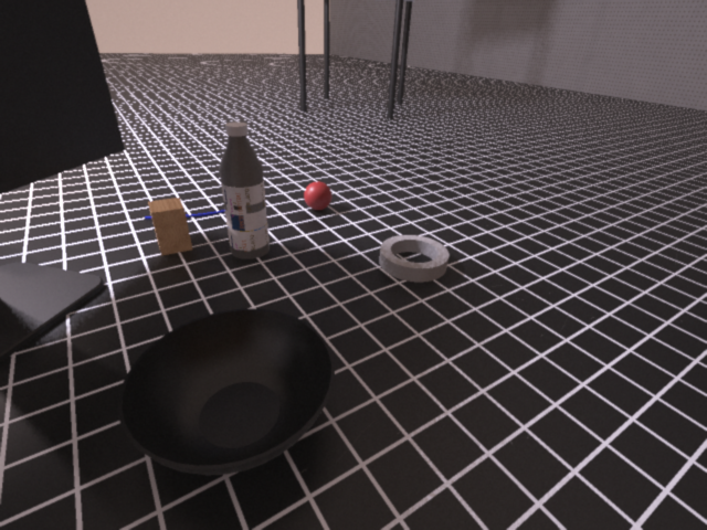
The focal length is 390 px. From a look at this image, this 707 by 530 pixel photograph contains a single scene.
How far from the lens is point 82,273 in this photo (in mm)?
559

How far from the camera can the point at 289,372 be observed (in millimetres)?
409

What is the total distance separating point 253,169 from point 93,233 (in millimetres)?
342

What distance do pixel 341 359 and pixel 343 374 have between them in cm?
2.3

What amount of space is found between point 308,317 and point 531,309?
30.8cm

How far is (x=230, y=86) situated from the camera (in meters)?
2.253

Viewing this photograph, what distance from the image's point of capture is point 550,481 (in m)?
0.335

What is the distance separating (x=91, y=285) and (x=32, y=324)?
8.5 centimetres

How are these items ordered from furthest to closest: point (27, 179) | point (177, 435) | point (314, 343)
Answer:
point (27, 179), point (314, 343), point (177, 435)

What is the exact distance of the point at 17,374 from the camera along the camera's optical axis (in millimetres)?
411

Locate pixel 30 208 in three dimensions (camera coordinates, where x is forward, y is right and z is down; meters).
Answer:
(0.760, -0.629, -0.111)

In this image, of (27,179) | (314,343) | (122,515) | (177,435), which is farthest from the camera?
(27,179)

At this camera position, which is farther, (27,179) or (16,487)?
(27,179)

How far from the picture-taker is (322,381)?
369 millimetres

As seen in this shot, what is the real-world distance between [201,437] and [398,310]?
0.281 metres

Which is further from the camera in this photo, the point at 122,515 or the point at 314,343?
the point at 314,343

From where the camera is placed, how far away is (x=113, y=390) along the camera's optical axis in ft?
1.309

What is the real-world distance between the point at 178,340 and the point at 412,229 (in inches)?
18.86

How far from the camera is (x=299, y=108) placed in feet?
5.756

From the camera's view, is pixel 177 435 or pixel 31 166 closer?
pixel 177 435

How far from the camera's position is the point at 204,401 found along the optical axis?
38.7 centimetres

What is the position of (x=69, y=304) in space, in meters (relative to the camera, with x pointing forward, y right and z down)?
(0.498, -0.363, 0.050)

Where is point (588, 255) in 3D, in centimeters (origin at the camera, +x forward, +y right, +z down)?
(68.4, 41.1, -1.6)
